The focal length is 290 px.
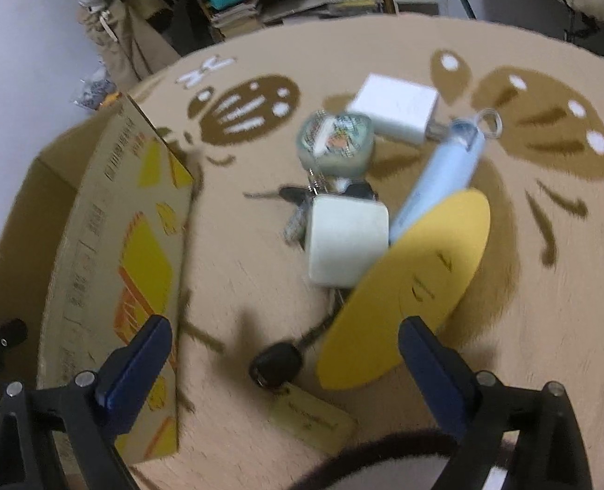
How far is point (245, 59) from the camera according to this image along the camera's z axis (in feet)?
1.11

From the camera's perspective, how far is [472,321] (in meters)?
0.14

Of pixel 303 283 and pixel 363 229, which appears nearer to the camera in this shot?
pixel 363 229

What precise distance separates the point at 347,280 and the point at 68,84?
1.41 m

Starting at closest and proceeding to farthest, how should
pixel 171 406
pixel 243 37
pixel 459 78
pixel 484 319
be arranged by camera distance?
pixel 484 319 < pixel 171 406 < pixel 459 78 < pixel 243 37

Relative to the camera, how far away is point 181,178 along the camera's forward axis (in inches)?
9.15

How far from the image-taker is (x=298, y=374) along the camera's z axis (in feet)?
0.52

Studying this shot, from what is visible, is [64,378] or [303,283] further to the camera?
[303,283]

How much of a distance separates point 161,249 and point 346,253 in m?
0.13

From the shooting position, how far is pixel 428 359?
8.3 centimetres

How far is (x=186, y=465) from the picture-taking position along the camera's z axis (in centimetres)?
14.3

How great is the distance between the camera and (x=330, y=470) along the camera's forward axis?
0.413 feet

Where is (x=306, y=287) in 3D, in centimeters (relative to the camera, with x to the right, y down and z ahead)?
(0.3, 2.7, 18.0)

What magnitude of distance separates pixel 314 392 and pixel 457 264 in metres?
0.11

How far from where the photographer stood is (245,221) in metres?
0.21

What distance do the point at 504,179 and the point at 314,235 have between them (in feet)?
0.48

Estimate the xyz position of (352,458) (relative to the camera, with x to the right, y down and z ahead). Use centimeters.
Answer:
(3.0, 11.9, 12.7)

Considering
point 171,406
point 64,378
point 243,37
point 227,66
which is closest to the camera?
point 64,378

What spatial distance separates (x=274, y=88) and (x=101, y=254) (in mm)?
244

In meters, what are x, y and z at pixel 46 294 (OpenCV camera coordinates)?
(-0.239, 0.049, 0.188)

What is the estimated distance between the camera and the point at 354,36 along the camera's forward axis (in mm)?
302

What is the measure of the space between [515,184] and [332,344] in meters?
0.17

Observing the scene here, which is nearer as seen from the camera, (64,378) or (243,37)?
(64,378)
